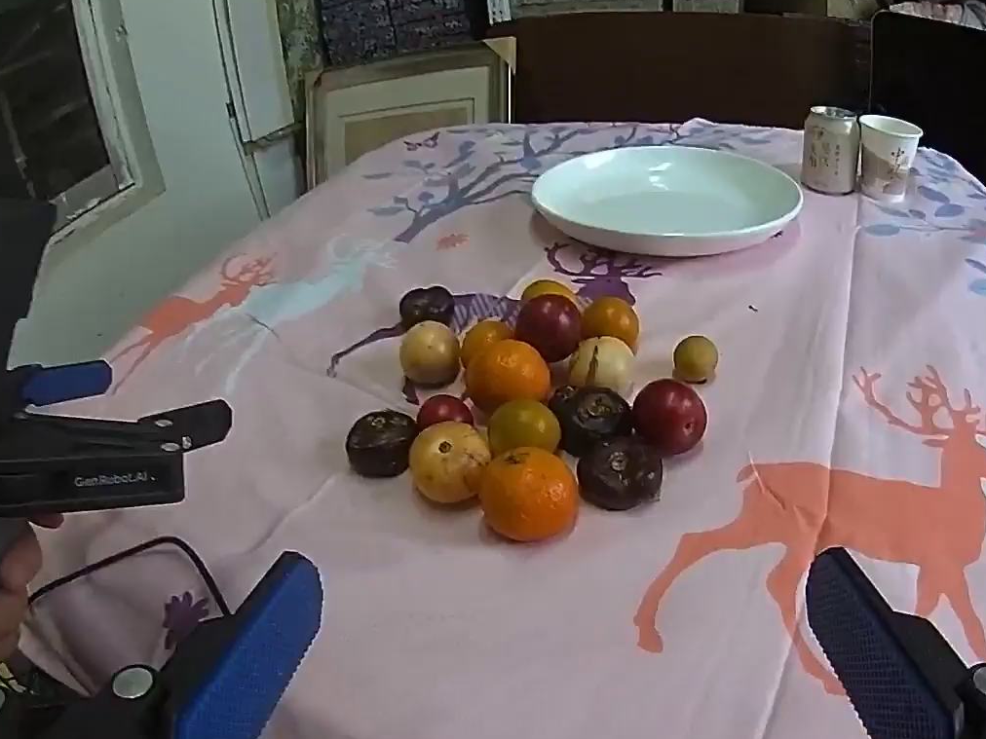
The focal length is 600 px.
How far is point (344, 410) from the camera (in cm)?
36.7
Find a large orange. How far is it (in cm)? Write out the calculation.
Pixel: (527, 494)
Edge pixels: (481, 507), (575, 480)
Size in the image = √((575 - 481)² + (507 - 480)²) = 98 px
Physical size ≈ 4.4 cm
Distance from the camera = focal length · physical size / size in the image = 600 · 4.4 / 98 = 26.9 cm
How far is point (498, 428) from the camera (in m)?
0.30
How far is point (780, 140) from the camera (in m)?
0.74
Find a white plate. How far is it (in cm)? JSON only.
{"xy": [652, 199], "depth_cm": 58.9}
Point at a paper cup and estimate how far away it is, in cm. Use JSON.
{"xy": [891, 142], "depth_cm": 52.2}
